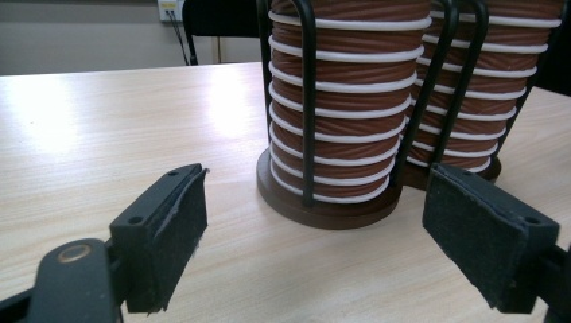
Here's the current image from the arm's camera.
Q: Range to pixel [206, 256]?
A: 16.1 centimeters
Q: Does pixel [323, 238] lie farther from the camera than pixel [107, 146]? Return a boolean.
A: False
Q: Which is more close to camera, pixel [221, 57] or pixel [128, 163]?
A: Pixel [128, 163]
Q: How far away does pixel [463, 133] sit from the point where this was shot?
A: 20.0 centimeters
